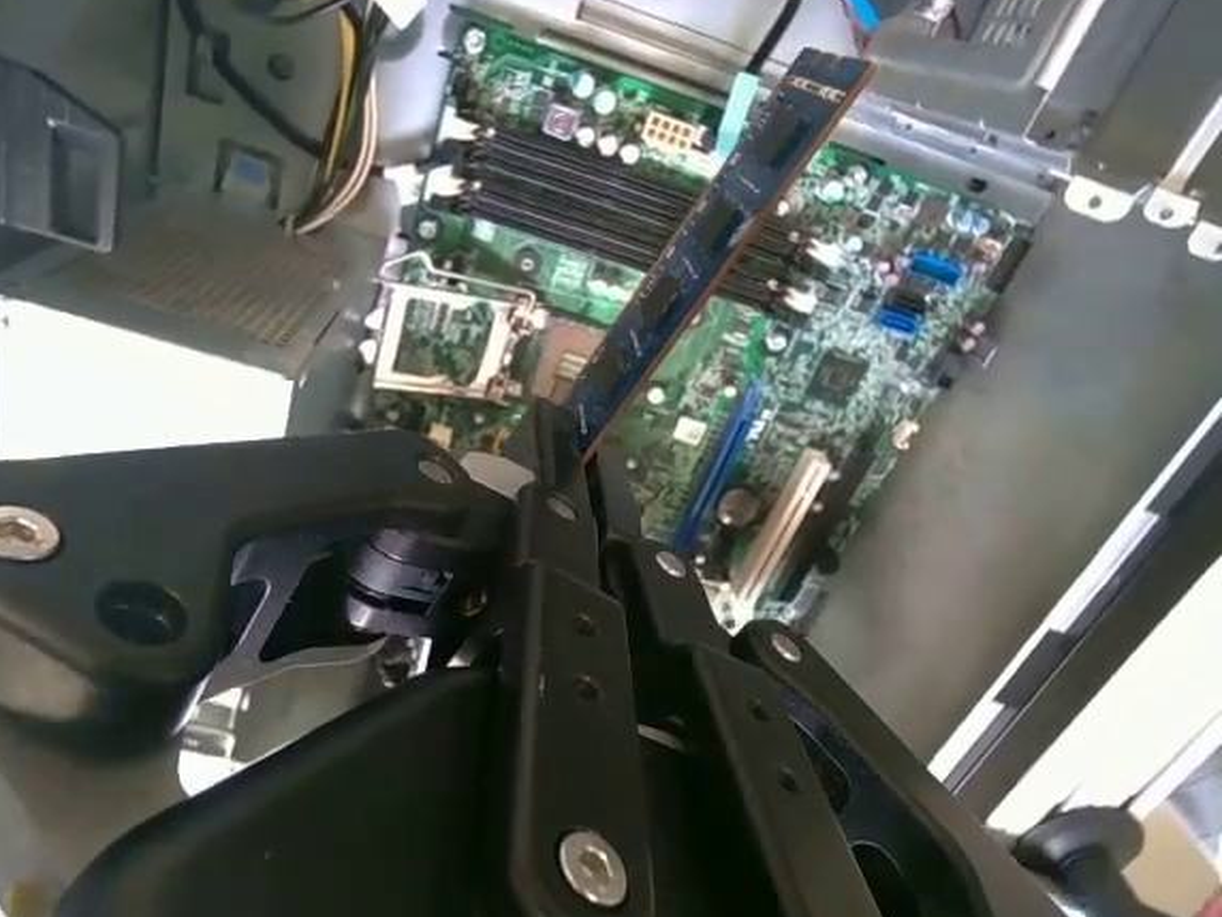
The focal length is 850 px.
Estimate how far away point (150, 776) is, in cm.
6.9
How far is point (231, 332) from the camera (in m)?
0.243
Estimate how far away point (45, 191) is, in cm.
20.6
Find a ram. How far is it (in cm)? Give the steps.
Position in the image: (721, 227)
Opposite edges: (576, 424), (840, 58)
Span in the image = √((840 − 576)² + (424 − 58)²) = 451 px
Physical span ≈ 7.2 cm
Depth = focal length × physical span / span in the image = 850 × 7.2 / 451 = 13.6 cm
